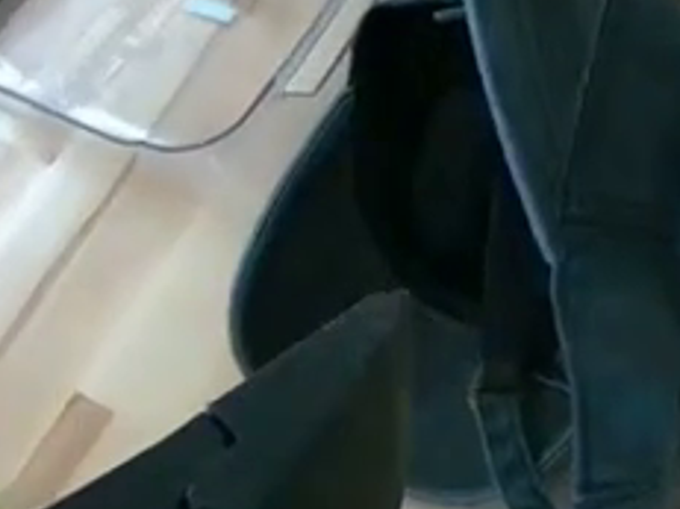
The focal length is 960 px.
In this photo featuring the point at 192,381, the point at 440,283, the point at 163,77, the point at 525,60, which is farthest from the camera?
the point at 163,77

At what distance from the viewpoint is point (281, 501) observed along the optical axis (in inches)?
2.65

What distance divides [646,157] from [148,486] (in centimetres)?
24.8

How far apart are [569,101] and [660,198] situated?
0.043 m

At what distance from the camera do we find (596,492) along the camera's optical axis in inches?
11.67

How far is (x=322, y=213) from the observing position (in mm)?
396

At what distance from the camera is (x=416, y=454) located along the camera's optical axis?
398mm

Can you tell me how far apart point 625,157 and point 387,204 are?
140 mm

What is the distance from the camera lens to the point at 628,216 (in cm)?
28.8

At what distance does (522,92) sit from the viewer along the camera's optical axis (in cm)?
26.9

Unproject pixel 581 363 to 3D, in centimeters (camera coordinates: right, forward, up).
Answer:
(7.3, 28.4, -3.3)

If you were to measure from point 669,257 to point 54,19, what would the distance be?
394 mm

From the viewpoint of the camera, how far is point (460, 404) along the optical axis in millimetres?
399

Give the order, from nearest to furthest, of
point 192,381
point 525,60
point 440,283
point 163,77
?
point 525,60, point 440,283, point 192,381, point 163,77

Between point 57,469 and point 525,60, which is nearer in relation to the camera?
point 525,60

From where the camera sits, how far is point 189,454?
0.241ft

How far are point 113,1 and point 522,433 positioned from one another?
334 mm

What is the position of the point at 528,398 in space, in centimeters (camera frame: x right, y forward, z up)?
(7.7, 38.5, -5.8)

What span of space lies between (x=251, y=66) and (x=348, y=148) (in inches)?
5.12

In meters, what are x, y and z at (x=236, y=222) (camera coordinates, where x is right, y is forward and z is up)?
(-0.047, 0.479, 0.016)

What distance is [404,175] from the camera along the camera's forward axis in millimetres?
416

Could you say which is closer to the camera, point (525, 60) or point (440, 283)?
point (525, 60)
